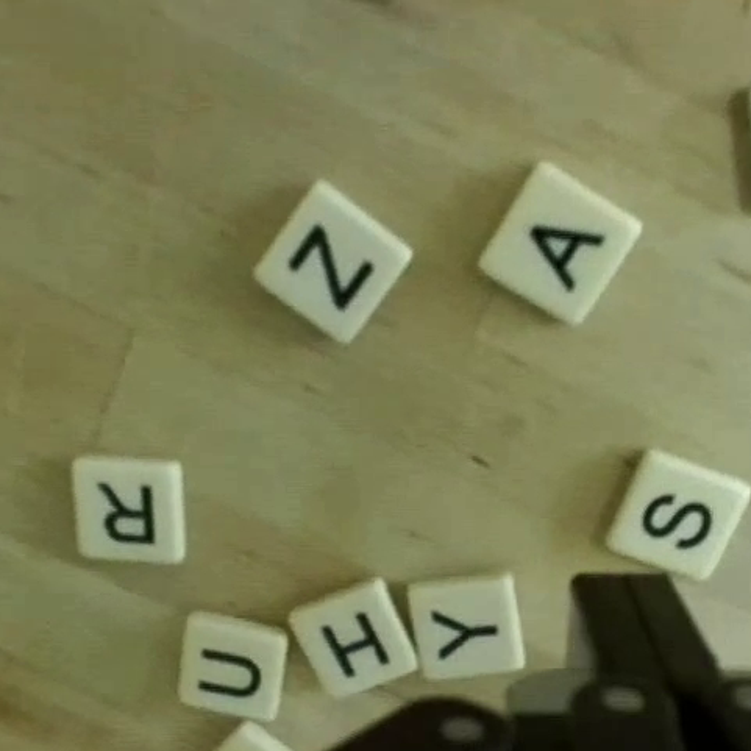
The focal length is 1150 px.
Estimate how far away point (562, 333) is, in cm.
18.6
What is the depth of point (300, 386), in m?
0.193
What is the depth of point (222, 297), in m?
0.188
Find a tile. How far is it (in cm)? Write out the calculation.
Location: (562, 244)
Opposite edges: (526, 298), (592, 193)
Apparent size = √((592 − 526)² + (298 − 193)²) = 124 px
Real size ≈ 1.9 cm
Distance from the camera = focal length × real size ÷ apparent size = 1150 × 1.9 ÷ 124 = 17.6 cm
